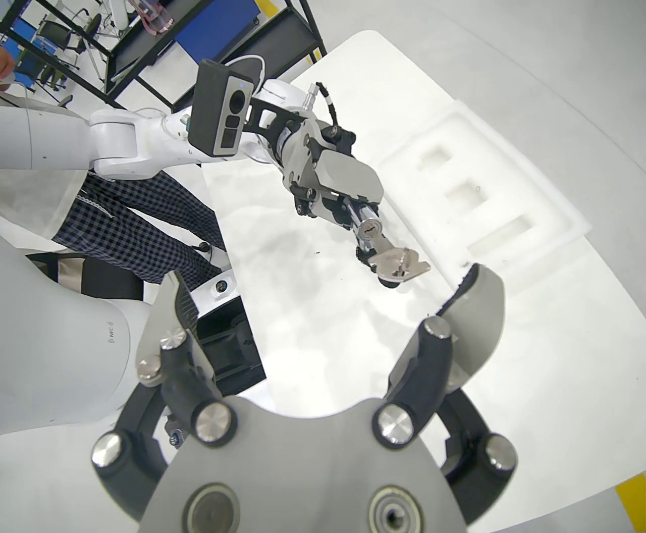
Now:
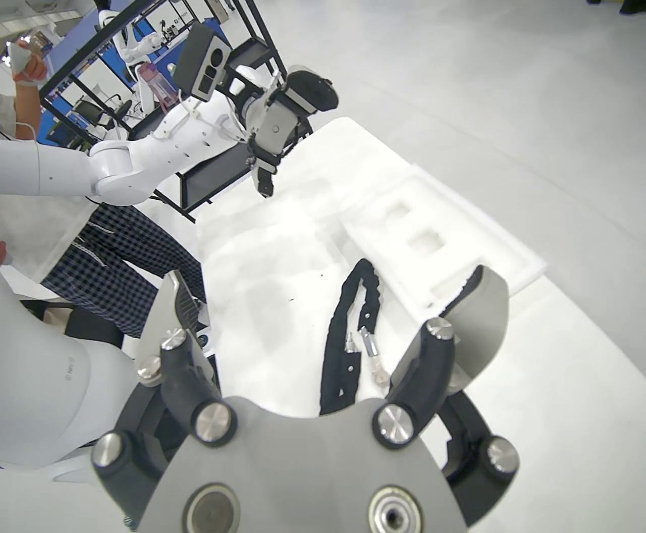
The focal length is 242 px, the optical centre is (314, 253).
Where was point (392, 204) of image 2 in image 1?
[429, 148]
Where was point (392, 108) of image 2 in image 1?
[414, 13]
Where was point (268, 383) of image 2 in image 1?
[300, 332]
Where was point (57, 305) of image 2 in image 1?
[68, 256]
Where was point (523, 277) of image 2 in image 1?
[564, 240]
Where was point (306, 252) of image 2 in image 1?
hidden
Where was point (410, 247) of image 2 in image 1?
[448, 201]
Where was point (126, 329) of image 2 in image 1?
[145, 276]
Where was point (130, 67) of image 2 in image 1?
out of view
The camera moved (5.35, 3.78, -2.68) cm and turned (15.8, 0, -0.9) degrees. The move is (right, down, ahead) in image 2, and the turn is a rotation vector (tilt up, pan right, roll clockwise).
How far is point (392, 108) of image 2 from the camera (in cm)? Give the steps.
In image 1: (414, 13)
Lens distortion: too large to triangulate
Estimated depth ≈ 165.4 cm
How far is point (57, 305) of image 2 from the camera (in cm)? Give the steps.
In image 1: (68, 256)
Lens distortion: too large to triangulate
Estimated depth ≈ 102.9 cm
